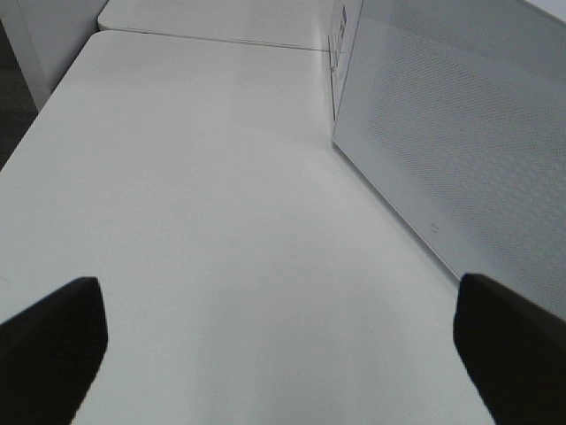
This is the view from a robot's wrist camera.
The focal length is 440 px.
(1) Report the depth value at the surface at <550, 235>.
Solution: ~31.0 centimetres.
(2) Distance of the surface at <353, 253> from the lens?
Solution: ~42.7 centimetres.
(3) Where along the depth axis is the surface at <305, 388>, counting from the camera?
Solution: ~33.4 centimetres.
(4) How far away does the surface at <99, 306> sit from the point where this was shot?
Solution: ~11.7 centimetres.
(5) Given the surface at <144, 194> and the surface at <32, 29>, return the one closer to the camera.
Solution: The surface at <144, 194>.
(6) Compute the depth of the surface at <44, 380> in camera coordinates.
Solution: ~9.2 centimetres.
